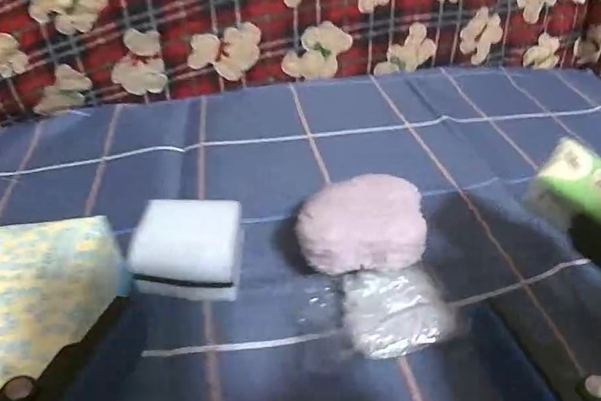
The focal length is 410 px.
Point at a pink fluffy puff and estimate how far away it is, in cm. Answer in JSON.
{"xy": [365, 222], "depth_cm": 20.3}
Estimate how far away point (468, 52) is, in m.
0.451
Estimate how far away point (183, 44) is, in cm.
37.4
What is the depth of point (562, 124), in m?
0.364
